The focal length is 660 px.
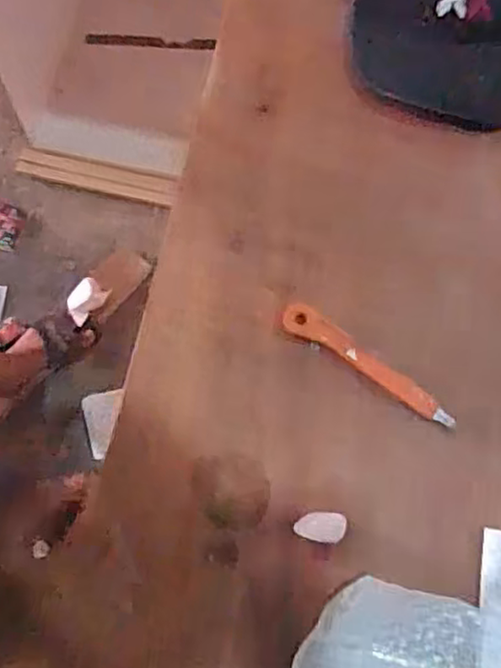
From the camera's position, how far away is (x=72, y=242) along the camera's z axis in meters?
1.49

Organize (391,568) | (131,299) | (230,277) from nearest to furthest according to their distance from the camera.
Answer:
(391,568) < (230,277) < (131,299)

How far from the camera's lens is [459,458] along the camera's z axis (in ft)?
1.62

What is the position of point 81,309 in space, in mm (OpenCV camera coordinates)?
(-372, -58, 1393)

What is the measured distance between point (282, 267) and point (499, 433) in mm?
197

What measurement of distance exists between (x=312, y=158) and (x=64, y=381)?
3.106 feet

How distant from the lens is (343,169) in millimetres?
531

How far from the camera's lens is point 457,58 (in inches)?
21.96

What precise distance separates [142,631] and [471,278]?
35.1 cm

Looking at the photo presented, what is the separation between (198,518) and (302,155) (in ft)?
0.96

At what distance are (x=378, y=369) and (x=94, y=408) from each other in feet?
2.90

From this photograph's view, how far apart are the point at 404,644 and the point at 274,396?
0.18 meters

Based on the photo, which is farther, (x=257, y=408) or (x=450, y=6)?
(x=450, y=6)

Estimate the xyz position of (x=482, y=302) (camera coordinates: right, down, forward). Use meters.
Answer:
(0.171, -0.027, 0.516)

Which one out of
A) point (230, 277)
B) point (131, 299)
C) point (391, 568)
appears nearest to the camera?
point (391, 568)

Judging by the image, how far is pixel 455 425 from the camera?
1.624ft

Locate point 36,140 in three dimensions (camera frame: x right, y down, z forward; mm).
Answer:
(-528, -478, 1532)

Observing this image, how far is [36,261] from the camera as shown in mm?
1475

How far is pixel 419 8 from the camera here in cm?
55.7

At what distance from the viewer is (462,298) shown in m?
0.52

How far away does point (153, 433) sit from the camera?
0.49m

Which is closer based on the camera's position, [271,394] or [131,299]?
[271,394]
